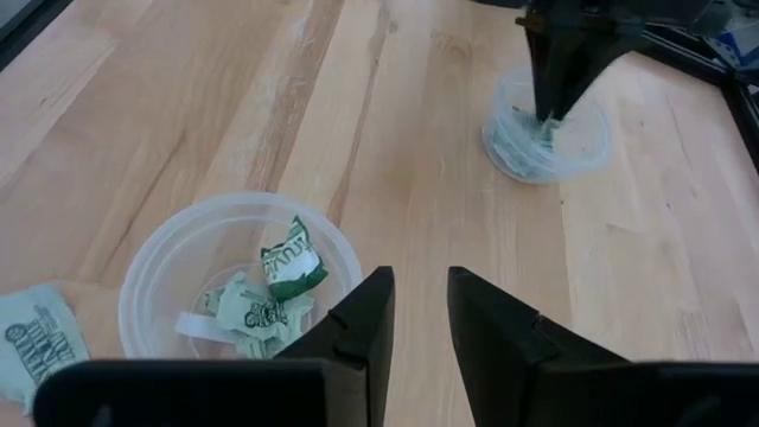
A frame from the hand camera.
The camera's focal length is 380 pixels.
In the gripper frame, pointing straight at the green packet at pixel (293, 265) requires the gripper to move down.
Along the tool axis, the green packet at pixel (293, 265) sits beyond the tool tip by 0.089 metres.
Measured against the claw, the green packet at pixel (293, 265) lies left.
